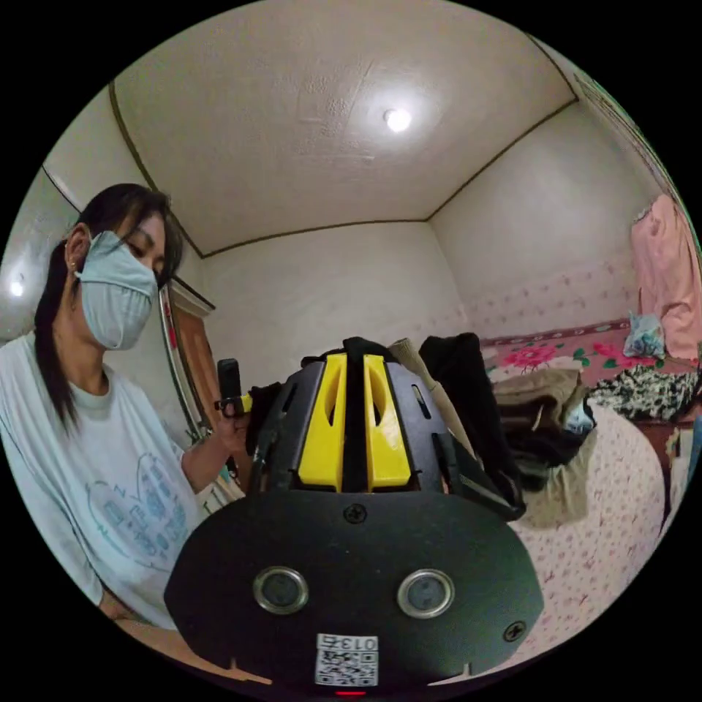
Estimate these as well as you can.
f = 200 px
Operator: What is the distance between the camera and the point at <235, 346>?
Robot: Its depth is about 2.01 m.
Operator: How far is the point at <235, 346> from the point at <230, 344>?
Robot: About 0.07 m.
Operator: If I'm looking through this camera, how far away is the point at <230, 344>?
Robot: The depth is 2.00 m.
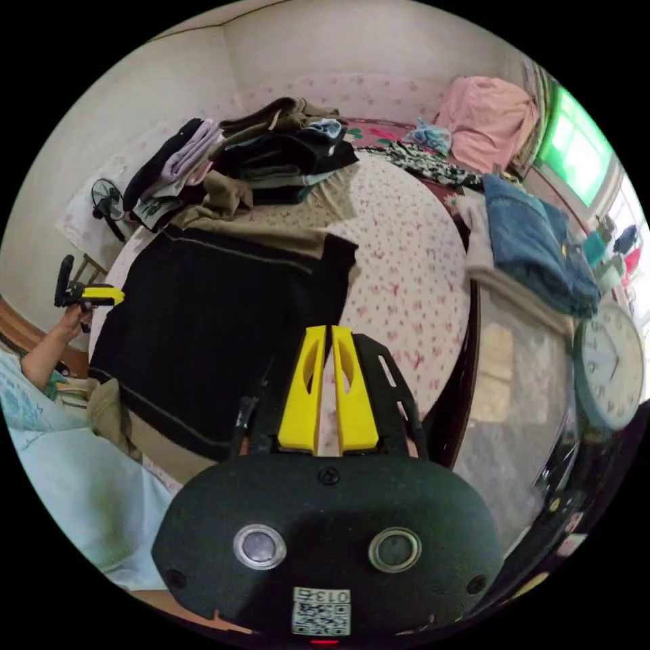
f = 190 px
Operator: What is the distance between the camera and the point at <267, 442>?
Robot: Its depth is about 0.06 m.
Operator: How far is the point at <451, 447> from the point at <410, 311>?
Robot: About 0.22 m.
Operator: If I'm looking through this camera, how far away is the point at <386, 326>?
Robot: The depth is 0.29 m.
